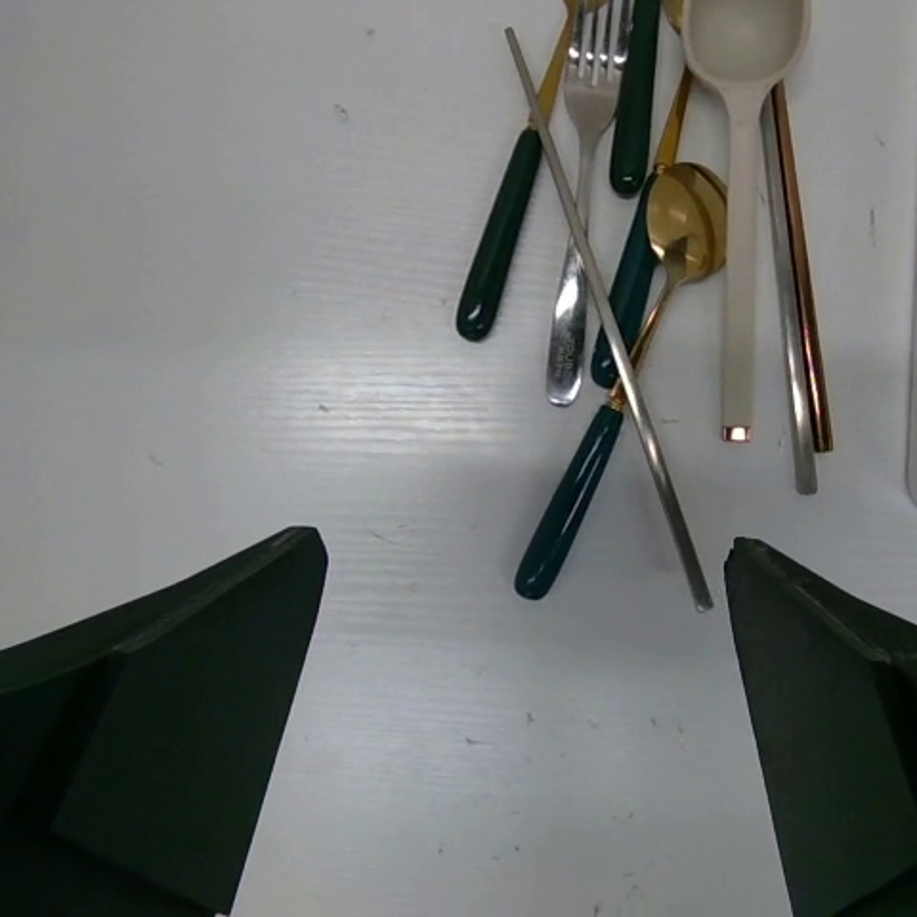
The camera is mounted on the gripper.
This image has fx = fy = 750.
(1) Relative to the gripper, how far over to the left or right is the teal handle at column 497, row 247?
Solution: left 15 millimetres
(2) In image terms, is the white spoon at column 744, row 42 left of the end effector? Reply YES or NO.
Solution: NO
(3) Are the gripper fingertips closer than 300 millimetres to the gold spoon at column 688, row 209? Reply YES or NO.
Solution: YES
(4) How far must I push the gripper forward so the fingertips line up with the silver chopstick at column 654, row 453?
Solution: 103 millimetres
(5) Does the silver chopstick at column 654, row 453 sit on the left-hand side of the gripper in this picture? Reply YES or NO.
Solution: NO
(6) What's the camera depth reading for the teal handle at column 497, row 247?
Solution: 286 millimetres
